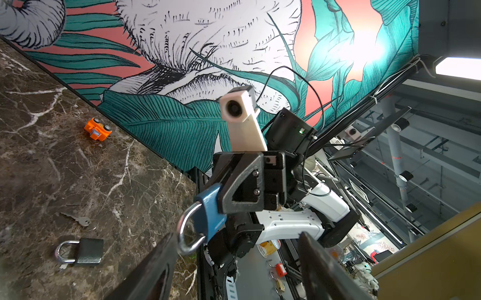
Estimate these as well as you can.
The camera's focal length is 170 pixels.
Which of the two, the orange toy car or the small dark padlock, is closer to the fingers of the gripper? Pretty sure it's the small dark padlock.
Where does the silver key sit laterally compared with the fingertips? Round it. About 22 centimeters left.
how far till the fingertips are even with the silver key
Round it. Still 12 centimeters.
